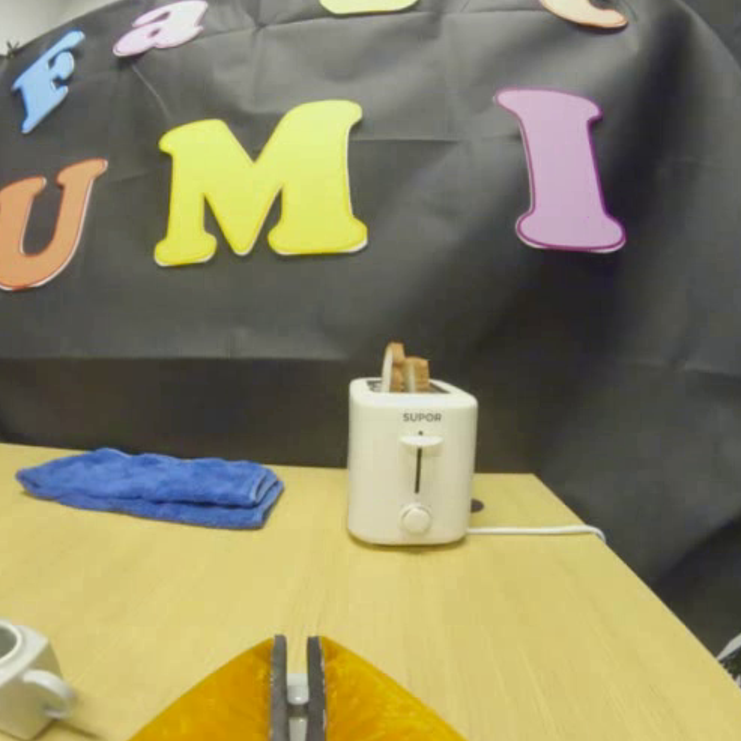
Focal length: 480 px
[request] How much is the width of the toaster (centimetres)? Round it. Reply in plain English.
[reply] The breadth of the toaster is about 12 centimetres.
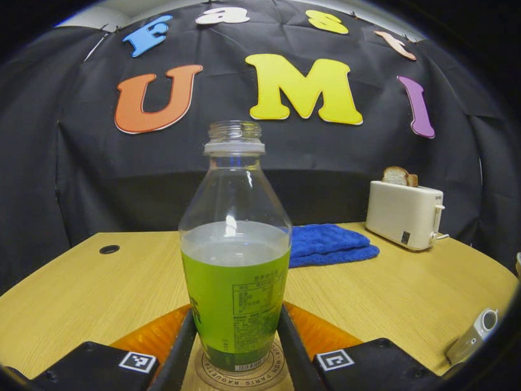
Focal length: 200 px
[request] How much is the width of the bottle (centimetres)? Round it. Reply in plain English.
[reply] The breadth of the bottle is about 6 centimetres.
